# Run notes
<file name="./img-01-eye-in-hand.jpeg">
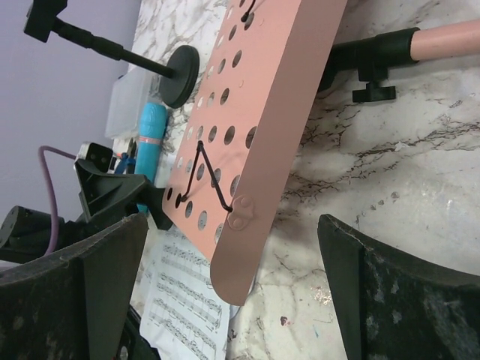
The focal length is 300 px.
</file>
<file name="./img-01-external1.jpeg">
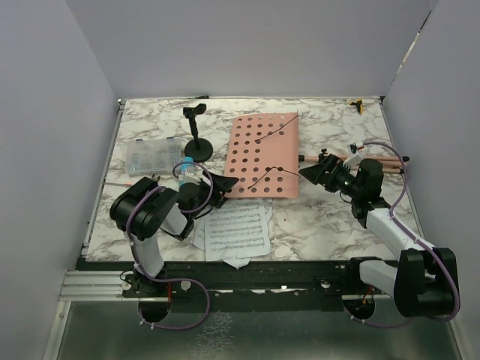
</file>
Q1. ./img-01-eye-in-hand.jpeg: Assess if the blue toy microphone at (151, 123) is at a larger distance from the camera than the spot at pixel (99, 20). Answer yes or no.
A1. No

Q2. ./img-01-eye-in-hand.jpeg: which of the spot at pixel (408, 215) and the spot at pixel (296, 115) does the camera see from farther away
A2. The spot at pixel (408, 215)

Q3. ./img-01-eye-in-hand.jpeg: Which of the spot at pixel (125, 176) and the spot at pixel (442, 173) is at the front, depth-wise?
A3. The spot at pixel (442, 173)

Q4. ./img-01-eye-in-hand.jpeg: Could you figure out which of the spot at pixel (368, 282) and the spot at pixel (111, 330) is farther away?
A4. The spot at pixel (111, 330)

